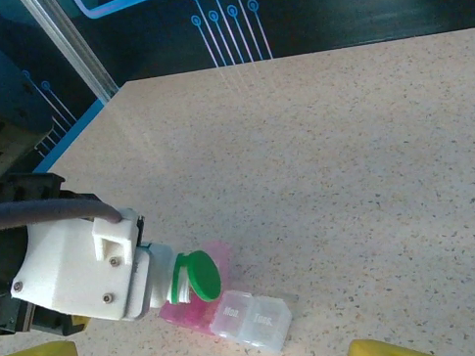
Input: how wide the small pill organizer at (252,321) is?
Output: 0.039 m
Input: I'm curious how long the small pill organizer at (252,321) is.
Output: 0.060 m
Input: For this image, determine the depth of the small pill organizer at (252,321).
Output: 0.301 m
